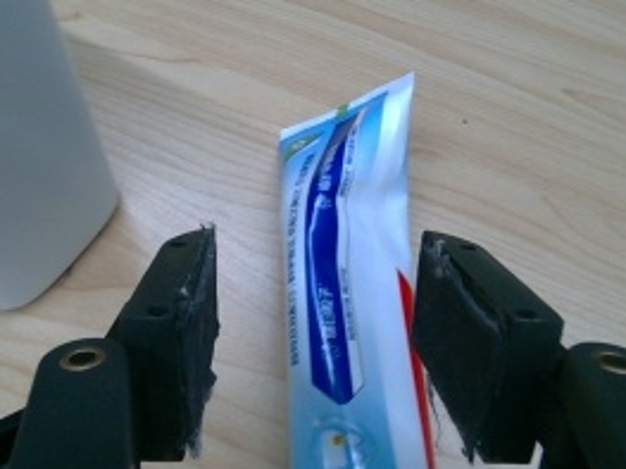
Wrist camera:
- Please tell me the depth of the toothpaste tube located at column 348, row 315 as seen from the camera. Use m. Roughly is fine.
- 0.15 m or so.
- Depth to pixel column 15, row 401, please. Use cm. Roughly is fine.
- Its depth is about 16 cm.
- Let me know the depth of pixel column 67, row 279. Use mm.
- Somewhere near 179 mm.
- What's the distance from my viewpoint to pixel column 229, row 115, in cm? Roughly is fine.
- 22 cm.
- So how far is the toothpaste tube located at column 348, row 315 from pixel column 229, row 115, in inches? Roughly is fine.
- About 4 in apart.
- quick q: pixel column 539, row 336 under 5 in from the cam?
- yes
